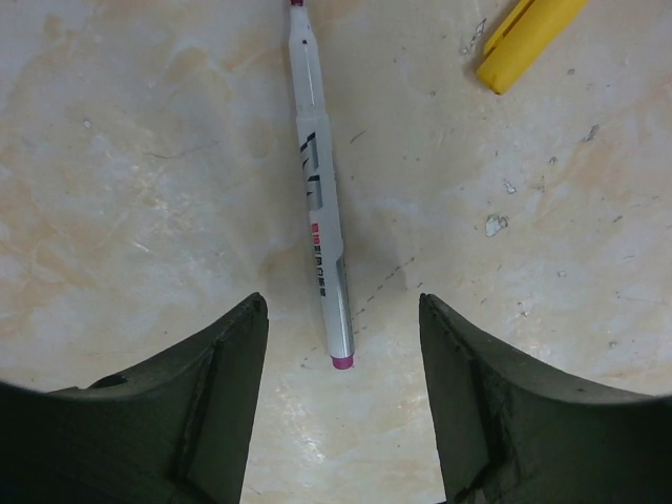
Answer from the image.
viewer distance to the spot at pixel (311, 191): 0.13 m
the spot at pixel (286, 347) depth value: 0.17 m
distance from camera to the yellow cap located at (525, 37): 0.12 m
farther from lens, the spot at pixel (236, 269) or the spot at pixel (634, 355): The spot at pixel (634, 355)
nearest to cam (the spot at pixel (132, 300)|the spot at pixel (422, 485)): The spot at pixel (132, 300)
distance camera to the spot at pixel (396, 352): 0.18 m
